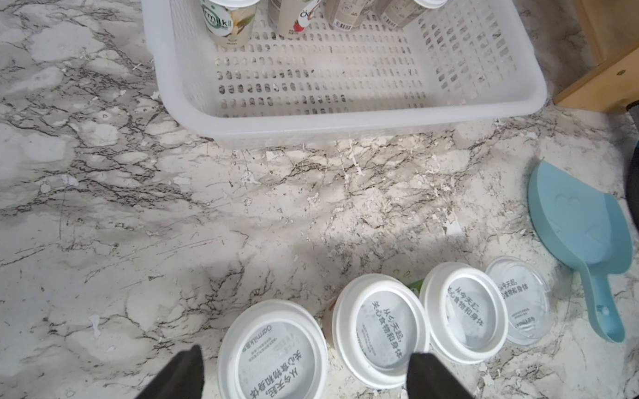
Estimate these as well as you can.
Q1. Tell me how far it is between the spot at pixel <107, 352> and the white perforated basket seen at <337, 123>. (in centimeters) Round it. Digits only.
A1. 23

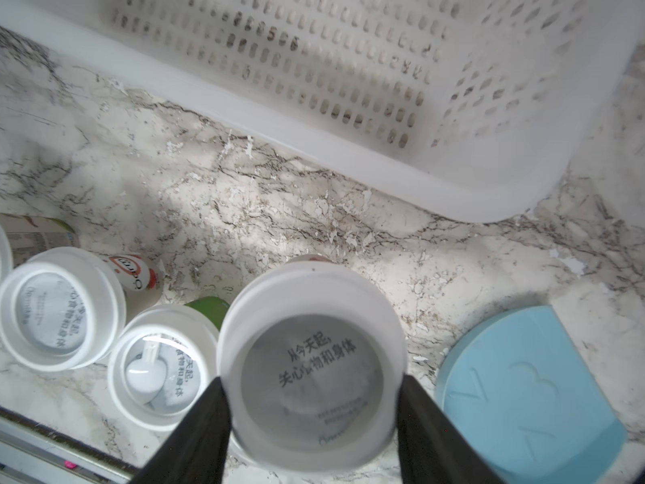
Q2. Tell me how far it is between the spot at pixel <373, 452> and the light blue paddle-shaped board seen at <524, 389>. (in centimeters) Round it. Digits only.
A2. 22

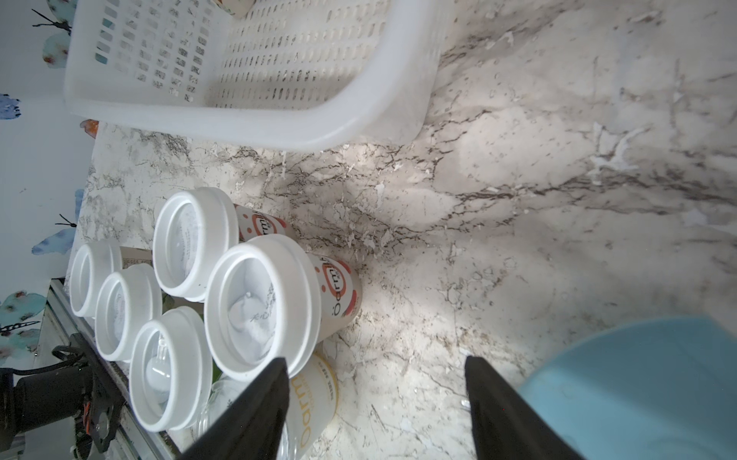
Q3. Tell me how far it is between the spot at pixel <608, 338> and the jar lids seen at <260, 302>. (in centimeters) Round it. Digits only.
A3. 17

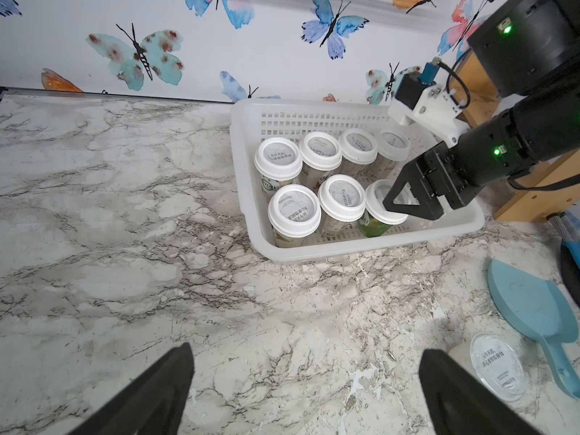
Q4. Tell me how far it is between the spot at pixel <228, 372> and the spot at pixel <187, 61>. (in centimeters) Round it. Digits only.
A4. 52

